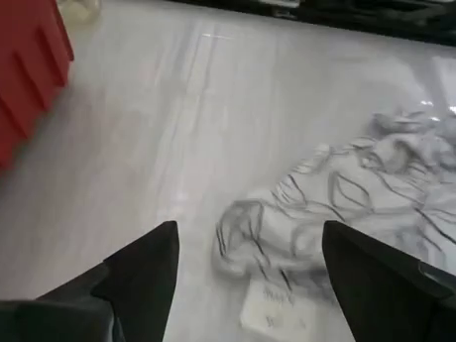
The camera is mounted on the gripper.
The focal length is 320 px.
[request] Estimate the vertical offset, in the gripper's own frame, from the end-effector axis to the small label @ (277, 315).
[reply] down by 10.6 centimeters
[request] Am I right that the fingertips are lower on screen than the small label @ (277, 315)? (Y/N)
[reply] N
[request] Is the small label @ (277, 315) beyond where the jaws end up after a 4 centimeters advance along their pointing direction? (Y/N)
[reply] Y
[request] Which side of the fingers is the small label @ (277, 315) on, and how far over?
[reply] right by 2.8 centimeters
